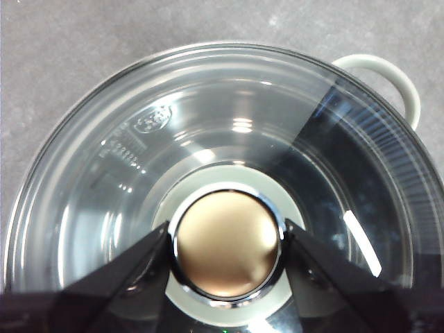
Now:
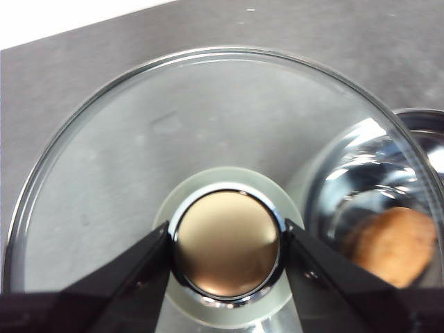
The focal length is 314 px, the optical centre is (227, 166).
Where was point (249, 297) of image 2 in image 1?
moved
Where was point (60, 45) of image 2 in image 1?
out of view
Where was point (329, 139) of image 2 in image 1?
hidden
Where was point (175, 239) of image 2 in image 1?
moved
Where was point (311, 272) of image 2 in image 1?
on the gripper
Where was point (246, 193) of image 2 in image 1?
moved
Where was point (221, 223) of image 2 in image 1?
moved
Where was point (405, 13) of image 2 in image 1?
out of view
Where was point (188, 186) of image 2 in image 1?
moved
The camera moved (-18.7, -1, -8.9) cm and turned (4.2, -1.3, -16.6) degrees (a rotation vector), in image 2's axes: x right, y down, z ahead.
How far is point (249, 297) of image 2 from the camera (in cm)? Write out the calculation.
Match in image 1: it moved, so can't triangulate
Estimated depth ≈ 10.8 cm
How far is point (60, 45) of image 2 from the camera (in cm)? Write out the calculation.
Match in image 1: out of view, so can't triangulate
Estimated depth ≈ 47.5 cm
